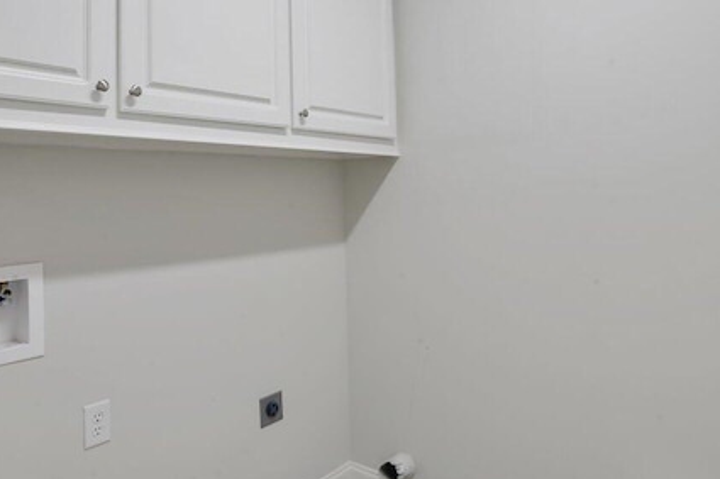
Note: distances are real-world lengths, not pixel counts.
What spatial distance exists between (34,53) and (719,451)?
75.9 inches

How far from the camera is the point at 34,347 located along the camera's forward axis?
4.40ft

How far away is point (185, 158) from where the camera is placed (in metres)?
1.68

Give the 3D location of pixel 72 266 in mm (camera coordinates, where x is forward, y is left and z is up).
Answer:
(1416, 757, -70)

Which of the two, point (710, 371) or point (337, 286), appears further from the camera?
point (337, 286)

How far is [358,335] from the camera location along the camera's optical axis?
226 cm

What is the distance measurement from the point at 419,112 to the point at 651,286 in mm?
959

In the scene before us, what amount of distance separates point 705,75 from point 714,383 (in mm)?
836

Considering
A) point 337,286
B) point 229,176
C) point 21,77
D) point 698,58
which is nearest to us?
point 21,77

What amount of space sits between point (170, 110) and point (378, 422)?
1501mm

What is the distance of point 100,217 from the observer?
1.48 m

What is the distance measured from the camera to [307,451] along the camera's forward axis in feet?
6.96

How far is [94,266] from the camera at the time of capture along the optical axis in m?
1.47

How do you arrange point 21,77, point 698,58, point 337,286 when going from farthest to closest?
1. point 337,286
2. point 698,58
3. point 21,77

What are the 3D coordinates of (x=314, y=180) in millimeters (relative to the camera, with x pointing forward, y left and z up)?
(2129, 181, 235)

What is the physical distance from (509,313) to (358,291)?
2.07ft

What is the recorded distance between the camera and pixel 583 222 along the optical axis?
1711 mm

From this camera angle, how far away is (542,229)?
178 centimetres

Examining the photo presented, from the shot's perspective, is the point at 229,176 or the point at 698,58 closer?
the point at 698,58

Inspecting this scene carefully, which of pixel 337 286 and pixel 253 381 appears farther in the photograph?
pixel 337 286

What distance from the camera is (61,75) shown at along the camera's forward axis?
108cm

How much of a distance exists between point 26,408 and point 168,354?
0.40 meters

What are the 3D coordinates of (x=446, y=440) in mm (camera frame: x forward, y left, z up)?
(2048, -313, -732)
